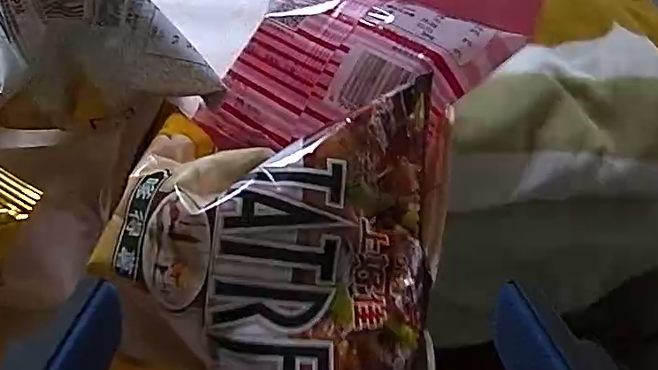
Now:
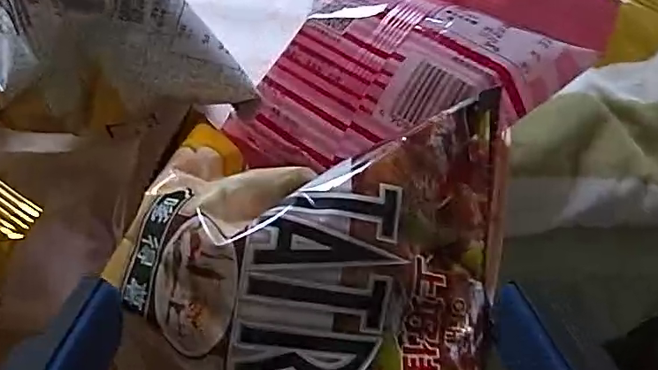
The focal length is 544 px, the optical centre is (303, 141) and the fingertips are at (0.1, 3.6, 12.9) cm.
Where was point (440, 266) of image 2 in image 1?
[383, 227]
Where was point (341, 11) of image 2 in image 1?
[295, 10]
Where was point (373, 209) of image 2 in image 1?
[322, 180]
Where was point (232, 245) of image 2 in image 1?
[205, 214]
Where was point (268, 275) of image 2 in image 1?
[236, 238]
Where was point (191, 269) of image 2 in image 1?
[172, 236]
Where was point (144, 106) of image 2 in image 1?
[123, 101]
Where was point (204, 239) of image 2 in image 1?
[182, 210]
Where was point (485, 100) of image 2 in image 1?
[420, 84]
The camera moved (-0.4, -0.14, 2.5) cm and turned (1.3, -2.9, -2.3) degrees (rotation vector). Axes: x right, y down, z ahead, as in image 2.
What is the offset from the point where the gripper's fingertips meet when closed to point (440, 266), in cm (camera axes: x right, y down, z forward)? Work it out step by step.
Match in image 1: (383, 227)
Lens distortion: too large to triangulate
Estimated depth ≈ 12.5 cm
Right of the camera ≈ 3.3 cm
Down from the camera ≈ 3.0 cm
Offset = (right, down, depth) - fingertips = (3.3, 3.0, 12.5) - (0.1, 3.6, 12.9) = (3.2, -0.6, -0.4) cm
Between the fingers? maybe
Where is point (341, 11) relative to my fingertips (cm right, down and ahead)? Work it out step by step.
Match in image 1: (295, 10)
Lens distortion: too large to triangulate
Estimated depth ≈ 18.2 cm
Right of the camera = (x - centre x) × depth / focal length = (341 - 303) × 18.2 / 544 = 1.3 cm
Down from the camera = (y - centre y) × depth / focal length = (11 - 141) × 18.2 / 544 = -4.3 cm
Offset = (right, down, depth) - fingertips = (1.3, -4.3, 18.2) - (0.1, 3.6, 12.9) = (1.2, -7.9, 5.3) cm
Between the fingers? no
